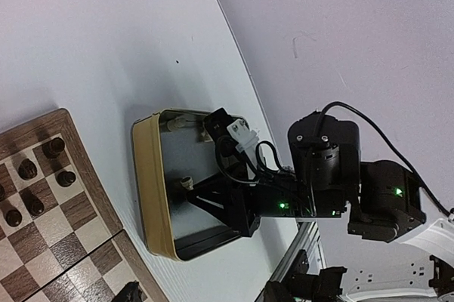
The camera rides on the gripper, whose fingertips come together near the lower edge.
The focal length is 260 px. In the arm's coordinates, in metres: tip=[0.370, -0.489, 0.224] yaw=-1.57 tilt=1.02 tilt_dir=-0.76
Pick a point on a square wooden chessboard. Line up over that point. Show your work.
Square wooden chessboard: at (48, 272)
Spot straight below the gripper: (61, 246)
Error right in the image ≈ -0.014 m
Error up in the image ≈ -0.026 m
Image right, in the arm's axes = (cos(yaw), sin(yaw)) = (cos(-1.57), sin(-1.57)) = (0.001, -1.000)
Image up, in the arm's axes = (-sin(yaw), cos(yaw)) = (1.000, 0.001)
Move = error right × image right + error up × image up = -0.014 × (0.001, -1.000) + (-0.026) × (1.000, 0.001) = (-0.026, 0.014) m
Target = tip + move = (0.370, -0.489) + (-0.026, 0.014) = (0.344, -0.475) m
Distance to move = √((-0.026)² + 0.014²) = 0.030 m
Already lined up (within 0.02 m)? 0.030 ≥ 0.02, so no
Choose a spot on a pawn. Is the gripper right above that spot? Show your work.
Pawn: at (65, 178)
Spot straight below the gripper: (61, 246)
Error right in the image ≈ -0.001 m
Error up in the image ≈ 0.067 m
Image right, in the arm's axes = (cos(yaw), sin(yaw)) = (cos(-1.57), sin(-1.57)) = (0.001, -1.000)
Image up, in the arm's axes = (-sin(yaw), cos(yaw)) = (1.000, 0.001)
Move = error right × image right + error up × image up = -0.001 × (0.001, -1.000) + 0.067 × (1.000, 0.001) = (0.067, 0.001) m
Target = tip + move = (0.370, -0.489) + (0.067, 0.001) = (0.437, -0.488) m
Distance to move = √(0.067² + 0.001²) = 0.067 m
Lined up (within 0.02 m)? 0.067 ≥ 0.02, so no
